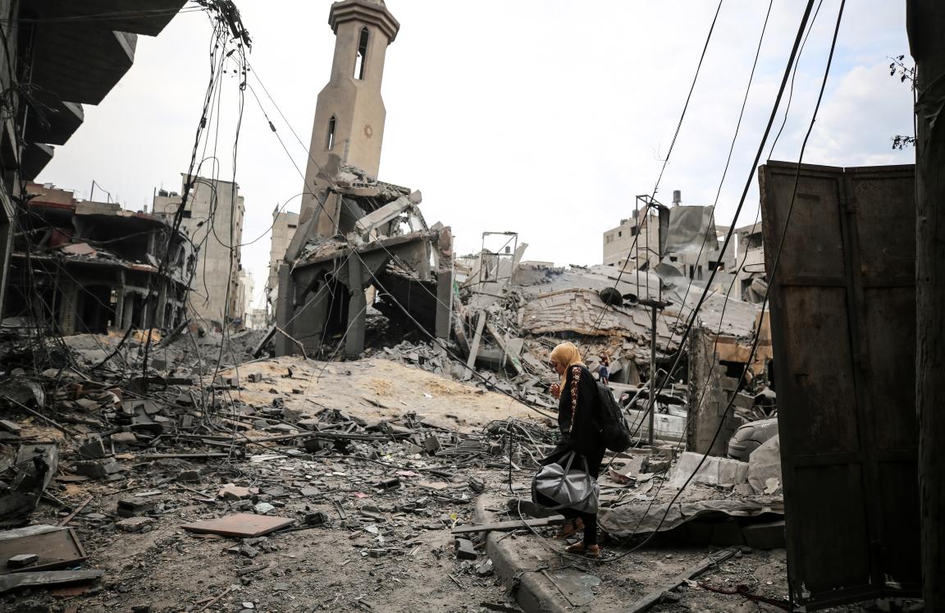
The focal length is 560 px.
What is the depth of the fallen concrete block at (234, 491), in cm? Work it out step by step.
Edge pixels: (219, 488), (250, 495)
True size ≈ 32.9 cm
Apparent size = √((250 - 219)² + (495 - 488)²) = 32 px
Distance = focal length × true size / apparent size = 560 × 32.9 / 32 = 575.8 cm
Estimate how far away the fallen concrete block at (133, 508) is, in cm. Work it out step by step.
Edge pixels: (116, 507), (155, 507)
True size ≈ 34.5 cm
Apparent size = 155 - 116 = 39 px
Distance = focal length × true size / apparent size = 560 × 34.5 / 39 = 495.4 cm
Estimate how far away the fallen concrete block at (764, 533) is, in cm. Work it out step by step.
Edge pixels: (743, 538), (784, 533)
True size ≈ 29.3 cm
Apparent size = √((784 - 743)² + (538 - 533)²) = 41 px
Distance = focal length × true size / apparent size = 560 × 29.3 / 41 = 400.2 cm
